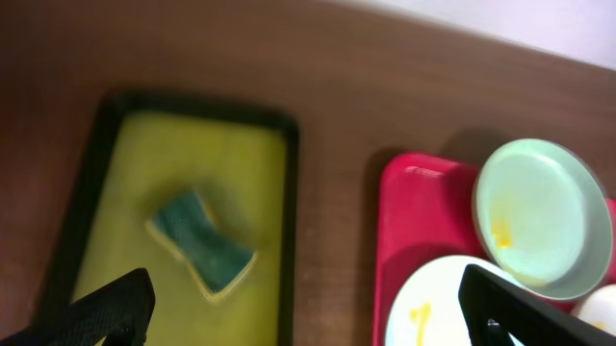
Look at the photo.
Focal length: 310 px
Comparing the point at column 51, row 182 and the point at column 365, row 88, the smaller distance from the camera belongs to the point at column 51, row 182.
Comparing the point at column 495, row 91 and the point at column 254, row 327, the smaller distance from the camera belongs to the point at column 254, row 327.
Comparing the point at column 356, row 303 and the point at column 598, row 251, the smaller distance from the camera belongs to the point at column 356, row 303.
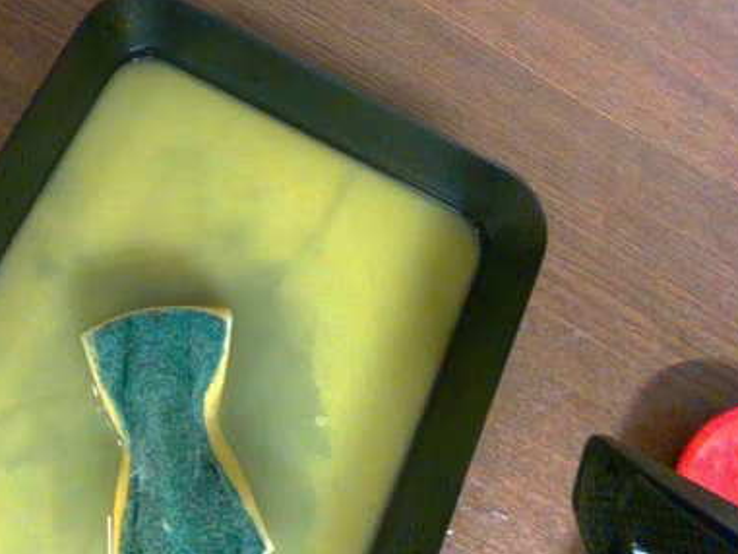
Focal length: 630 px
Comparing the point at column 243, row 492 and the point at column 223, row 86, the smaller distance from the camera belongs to the point at column 243, row 492.
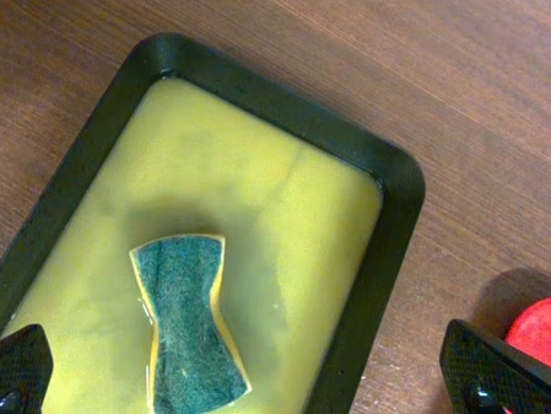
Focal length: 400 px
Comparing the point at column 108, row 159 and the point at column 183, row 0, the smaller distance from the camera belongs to the point at column 108, row 159.
